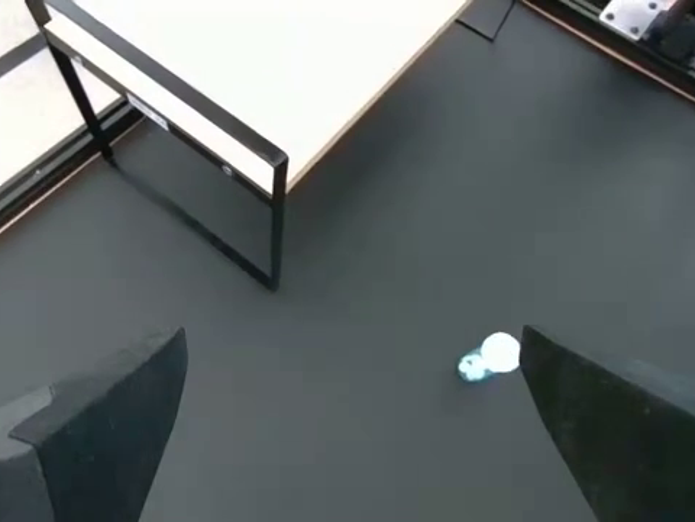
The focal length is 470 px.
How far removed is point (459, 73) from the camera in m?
0.528

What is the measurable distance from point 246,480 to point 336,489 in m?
0.066

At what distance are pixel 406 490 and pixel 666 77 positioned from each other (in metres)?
0.533

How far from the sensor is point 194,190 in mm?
424

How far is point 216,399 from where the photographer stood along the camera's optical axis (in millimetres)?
354

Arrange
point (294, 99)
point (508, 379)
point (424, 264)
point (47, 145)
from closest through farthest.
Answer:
point (294, 99) → point (508, 379) → point (424, 264) → point (47, 145)

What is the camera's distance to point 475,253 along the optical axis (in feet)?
1.449

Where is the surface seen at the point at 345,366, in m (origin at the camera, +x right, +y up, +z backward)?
(-0.003, -0.085, -0.381)

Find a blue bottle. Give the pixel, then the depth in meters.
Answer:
[490, 357], 0.336 meters

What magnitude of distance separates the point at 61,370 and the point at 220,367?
0.123m

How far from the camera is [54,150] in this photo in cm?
39.4

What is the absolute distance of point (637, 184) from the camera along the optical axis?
50.0 centimetres

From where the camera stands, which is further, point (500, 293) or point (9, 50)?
point (9, 50)

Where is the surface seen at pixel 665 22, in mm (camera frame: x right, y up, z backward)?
(342, 258, -537)

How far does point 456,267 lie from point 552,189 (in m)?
0.139

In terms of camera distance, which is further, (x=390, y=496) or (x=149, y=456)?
(x=390, y=496)

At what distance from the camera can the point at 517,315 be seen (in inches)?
16.63

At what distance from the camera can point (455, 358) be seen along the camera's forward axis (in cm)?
39.8
